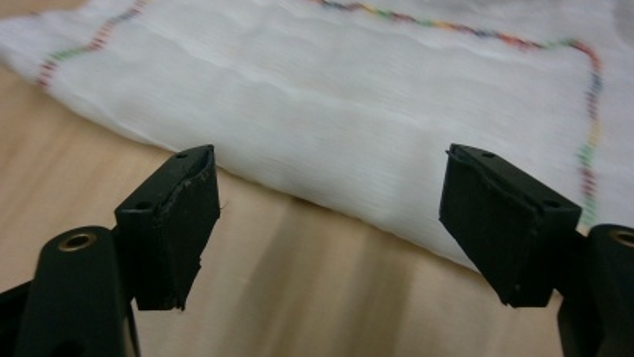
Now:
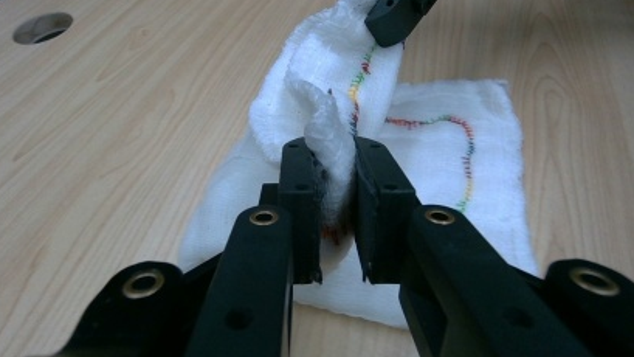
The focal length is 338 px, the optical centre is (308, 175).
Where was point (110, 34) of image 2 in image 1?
out of view
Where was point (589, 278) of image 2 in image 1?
on the gripper
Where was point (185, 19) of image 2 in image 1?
out of view
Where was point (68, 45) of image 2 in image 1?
out of view
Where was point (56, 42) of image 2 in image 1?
out of view
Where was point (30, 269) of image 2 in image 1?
[8, 156]
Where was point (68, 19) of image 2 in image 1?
out of view
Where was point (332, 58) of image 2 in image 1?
out of view
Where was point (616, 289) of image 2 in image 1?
on the gripper
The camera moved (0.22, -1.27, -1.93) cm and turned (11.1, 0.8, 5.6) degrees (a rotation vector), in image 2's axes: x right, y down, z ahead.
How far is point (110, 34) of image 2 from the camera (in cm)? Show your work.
Same point in image 1: out of view, so can't triangulate
Depth: about 27.9 cm
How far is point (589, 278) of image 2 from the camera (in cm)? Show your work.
Same point in image 1: it moves with the camera, so can't triangulate
Depth: about 6.0 cm
